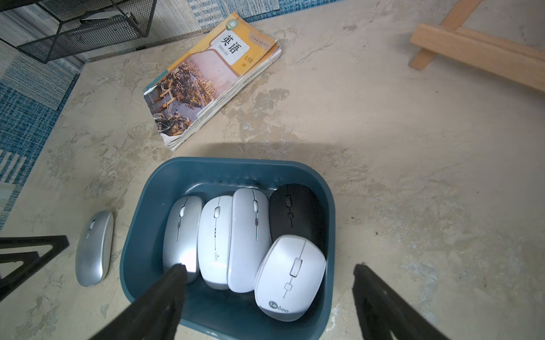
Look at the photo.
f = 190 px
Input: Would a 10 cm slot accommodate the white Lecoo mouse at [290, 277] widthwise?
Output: yes
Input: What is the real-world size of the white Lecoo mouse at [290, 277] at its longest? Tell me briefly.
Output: Probably 8.7 cm.
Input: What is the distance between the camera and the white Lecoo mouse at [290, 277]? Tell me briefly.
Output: Its depth is about 18.1 cm.
